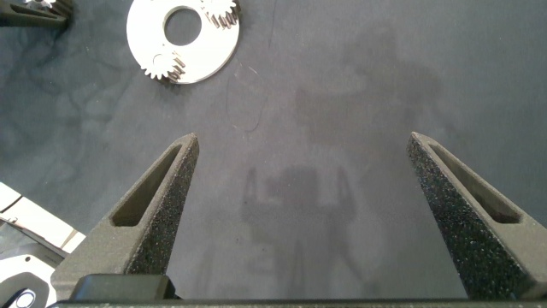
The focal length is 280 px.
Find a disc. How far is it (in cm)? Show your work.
Pixel: (205, 54)
Endpoints: (128, 41), (237, 41)
Apparent size = 237 - 128 = 109 px
True size ~ 13.3 cm
Distance from the camera = focal length * true size / apparent size = 280 * 13.3 / 109 = 34.2 cm
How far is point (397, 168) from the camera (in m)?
0.317
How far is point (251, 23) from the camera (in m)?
0.333
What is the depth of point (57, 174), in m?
0.346
